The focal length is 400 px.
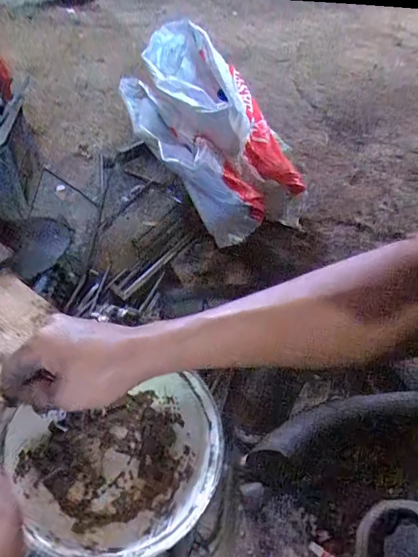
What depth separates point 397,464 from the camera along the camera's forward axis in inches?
20.16

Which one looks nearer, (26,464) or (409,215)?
(26,464)

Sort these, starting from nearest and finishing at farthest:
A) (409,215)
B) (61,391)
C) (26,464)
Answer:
(61,391), (26,464), (409,215)

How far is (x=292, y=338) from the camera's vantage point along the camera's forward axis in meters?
0.309

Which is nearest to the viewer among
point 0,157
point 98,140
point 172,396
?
point 172,396

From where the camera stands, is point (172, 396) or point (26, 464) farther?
point (172, 396)

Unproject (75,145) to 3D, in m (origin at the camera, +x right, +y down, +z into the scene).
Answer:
(-0.347, -0.345, 1.052)

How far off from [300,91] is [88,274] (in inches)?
34.78

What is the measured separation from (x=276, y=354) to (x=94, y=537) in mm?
286

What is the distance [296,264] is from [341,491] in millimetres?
399

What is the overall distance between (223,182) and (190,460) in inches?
16.43

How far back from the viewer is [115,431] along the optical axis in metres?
0.490

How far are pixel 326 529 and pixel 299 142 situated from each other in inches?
33.68

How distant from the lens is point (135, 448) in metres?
0.481

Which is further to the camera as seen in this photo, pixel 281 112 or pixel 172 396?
pixel 281 112

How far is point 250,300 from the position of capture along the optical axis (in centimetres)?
31.7

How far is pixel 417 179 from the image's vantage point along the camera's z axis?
91.9 centimetres

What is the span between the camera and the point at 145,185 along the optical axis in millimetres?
873

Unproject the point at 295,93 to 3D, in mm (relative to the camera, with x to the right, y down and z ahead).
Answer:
(258, -548, 1199)

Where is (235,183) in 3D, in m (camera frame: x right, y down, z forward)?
(0.044, -0.159, 0.675)

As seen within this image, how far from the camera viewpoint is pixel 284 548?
447 mm

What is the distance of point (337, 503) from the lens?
0.480 meters

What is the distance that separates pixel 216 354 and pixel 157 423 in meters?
0.223
